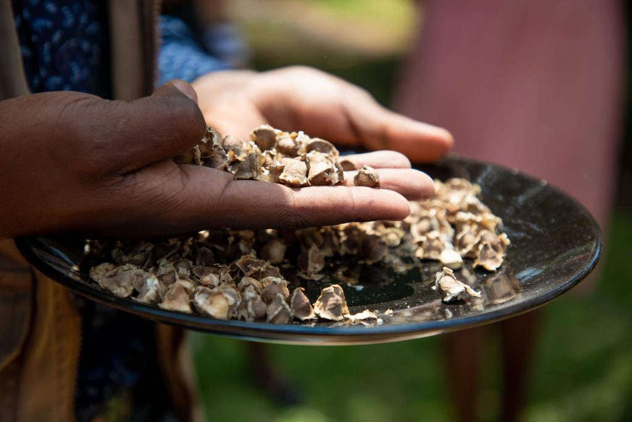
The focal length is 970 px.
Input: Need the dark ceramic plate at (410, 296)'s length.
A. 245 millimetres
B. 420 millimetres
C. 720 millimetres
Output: A
